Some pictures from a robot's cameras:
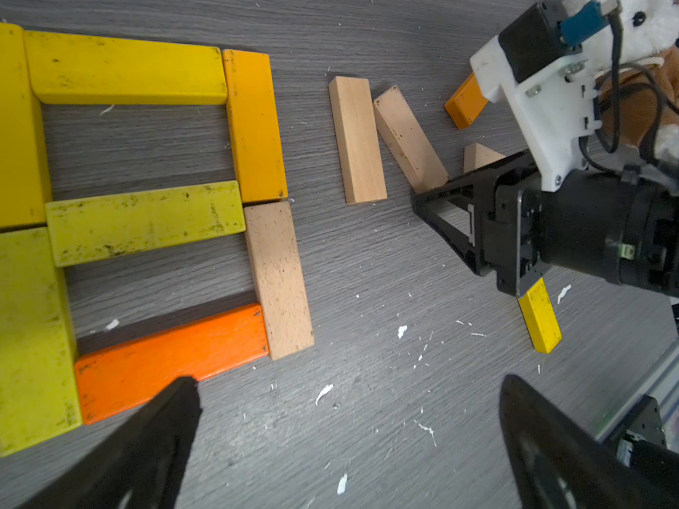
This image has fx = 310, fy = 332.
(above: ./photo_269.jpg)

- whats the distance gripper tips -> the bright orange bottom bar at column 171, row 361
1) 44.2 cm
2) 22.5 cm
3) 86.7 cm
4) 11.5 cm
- 4)
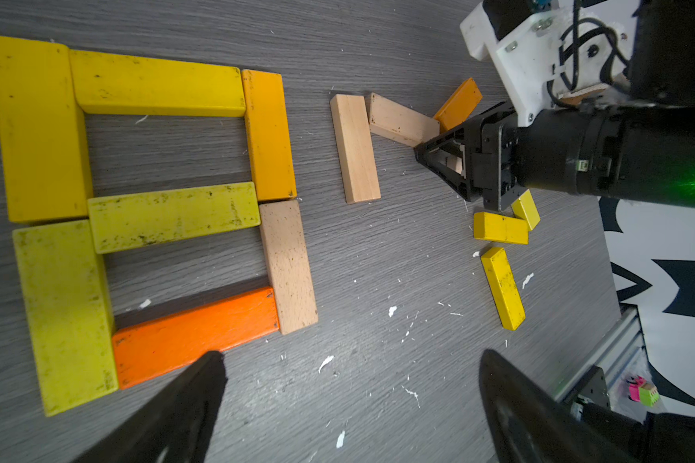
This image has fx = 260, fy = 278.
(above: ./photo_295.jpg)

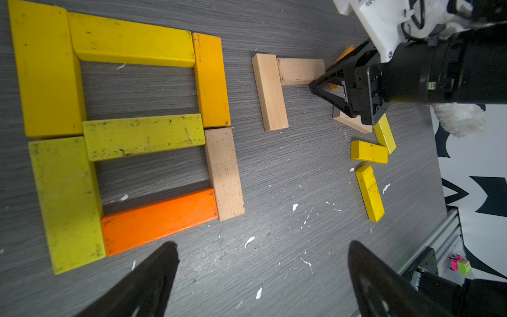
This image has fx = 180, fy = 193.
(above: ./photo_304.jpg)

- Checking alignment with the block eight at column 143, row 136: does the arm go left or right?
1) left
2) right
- 1)
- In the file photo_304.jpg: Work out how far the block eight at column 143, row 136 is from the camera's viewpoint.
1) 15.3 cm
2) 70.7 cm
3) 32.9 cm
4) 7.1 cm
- 1)
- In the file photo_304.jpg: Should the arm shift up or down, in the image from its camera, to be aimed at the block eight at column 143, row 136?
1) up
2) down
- 1)
